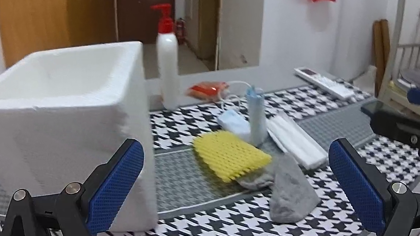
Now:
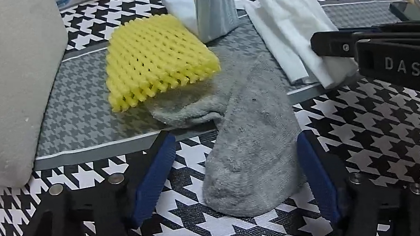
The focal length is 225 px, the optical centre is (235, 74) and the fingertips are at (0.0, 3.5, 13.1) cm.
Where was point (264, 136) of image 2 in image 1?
[294, 188]
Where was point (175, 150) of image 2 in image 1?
[251, 200]
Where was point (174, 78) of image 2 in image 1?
[253, 165]
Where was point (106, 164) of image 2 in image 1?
[214, 210]
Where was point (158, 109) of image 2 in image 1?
[242, 180]
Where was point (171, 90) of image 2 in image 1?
[247, 172]
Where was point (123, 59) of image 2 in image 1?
[217, 156]
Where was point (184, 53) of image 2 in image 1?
[253, 154]
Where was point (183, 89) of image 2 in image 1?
[252, 171]
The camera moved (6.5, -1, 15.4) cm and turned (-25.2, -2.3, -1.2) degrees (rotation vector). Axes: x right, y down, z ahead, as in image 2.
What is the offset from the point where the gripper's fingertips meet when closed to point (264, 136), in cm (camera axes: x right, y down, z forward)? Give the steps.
Match in image 1: (294, 188)
Lens distortion: too large to triangulate
Estimated depth ~ 12.5 cm
Right of the camera = (x - centre x) * depth / focal length = (264 - 235) * 12.5 / 225 = 1.6 cm
Down from the camera = (y - centre y) * depth / focal length = (136 - 74) * 12.5 / 225 = 3.4 cm
From the fingertips = (right, down, depth) - fingertips = (1.6, 3.4, 12.5) - (0.0, 3.5, 13.1) = (1.6, -0.1, -0.6) cm
Would closing now pinch that exact spot? yes
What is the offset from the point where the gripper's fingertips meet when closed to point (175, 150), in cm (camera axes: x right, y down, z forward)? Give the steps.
Match in image 1: (251, 200)
Lens distortion: too large to triangulate
Estimated depth ~ 11.6 cm
Right of the camera ~ -3.4 cm
Down from the camera ~ 4.2 cm
From the fingertips = (right, down, depth) - fingertips = (-3.4, 4.2, 11.6) - (0.0, 3.5, 13.1) = (-3.4, 0.7, -1.5) cm
Would closing now pinch that exact spot? maybe
